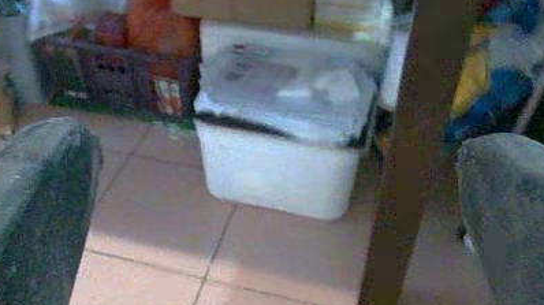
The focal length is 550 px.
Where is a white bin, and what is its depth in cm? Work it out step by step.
Pixel: (257, 168)
Edge pixels: (204, 160), (352, 185)
Span in the image = sqrt((352 - 204)**2 + (185 - 160)**2) = 150 px
Actual span ~ 28.0 cm
Distance = focal length * actual span / span in the image = 550 * 28.0 / 150 = 102.7 cm
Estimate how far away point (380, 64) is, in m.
1.06
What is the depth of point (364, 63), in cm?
106.3
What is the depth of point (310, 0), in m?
1.07
